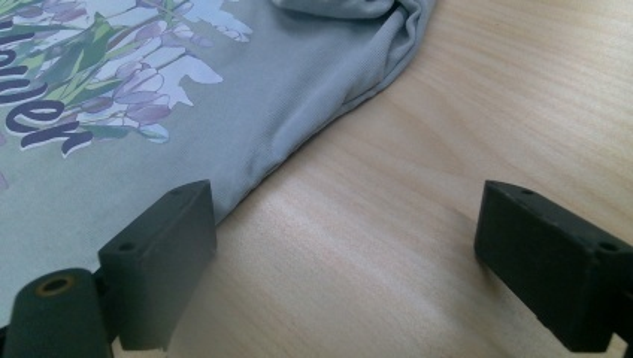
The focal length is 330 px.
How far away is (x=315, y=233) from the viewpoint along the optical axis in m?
0.103

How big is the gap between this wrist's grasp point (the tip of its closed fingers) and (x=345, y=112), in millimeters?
35

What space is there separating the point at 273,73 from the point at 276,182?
1.89 inches

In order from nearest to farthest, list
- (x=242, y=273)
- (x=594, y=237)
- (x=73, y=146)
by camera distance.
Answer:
(x=594, y=237) < (x=242, y=273) < (x=73, y=146)

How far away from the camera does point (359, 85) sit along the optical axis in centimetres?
12.2

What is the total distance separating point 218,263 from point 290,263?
2.2cm

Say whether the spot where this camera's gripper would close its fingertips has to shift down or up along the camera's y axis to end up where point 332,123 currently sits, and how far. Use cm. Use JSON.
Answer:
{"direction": "up", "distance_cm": 2.8}

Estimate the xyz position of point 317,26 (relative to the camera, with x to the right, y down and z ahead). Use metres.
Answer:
(0.001, -0.067, 0.142)

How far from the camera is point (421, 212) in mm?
106

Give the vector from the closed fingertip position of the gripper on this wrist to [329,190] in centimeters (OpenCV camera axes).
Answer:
(-0.4, -0.3, -0.2)

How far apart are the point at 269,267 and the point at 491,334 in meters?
0.065

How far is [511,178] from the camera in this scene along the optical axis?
0.369 ft

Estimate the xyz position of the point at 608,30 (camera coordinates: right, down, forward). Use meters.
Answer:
(0.135, -0.068, 0.149)

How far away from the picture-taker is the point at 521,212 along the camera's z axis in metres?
0.072

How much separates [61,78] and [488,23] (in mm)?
192

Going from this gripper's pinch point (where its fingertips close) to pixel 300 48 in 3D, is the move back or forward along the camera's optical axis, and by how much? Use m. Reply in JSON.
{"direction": "forward", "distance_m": 0.024}

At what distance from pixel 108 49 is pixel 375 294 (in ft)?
0.492

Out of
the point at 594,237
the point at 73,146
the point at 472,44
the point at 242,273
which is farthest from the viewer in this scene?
the point at 472,44

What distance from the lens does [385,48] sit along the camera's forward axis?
0.420ft

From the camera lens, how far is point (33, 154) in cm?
11.6

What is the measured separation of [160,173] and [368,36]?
100mm

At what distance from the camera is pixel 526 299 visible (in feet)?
0.235

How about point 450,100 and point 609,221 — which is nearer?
point 609,221

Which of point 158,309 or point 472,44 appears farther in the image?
point 472,44

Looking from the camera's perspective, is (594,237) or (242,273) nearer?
(594,237)

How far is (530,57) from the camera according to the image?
0.141 m

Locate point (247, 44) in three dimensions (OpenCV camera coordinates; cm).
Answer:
(-3.0, -5.9, 14.1)
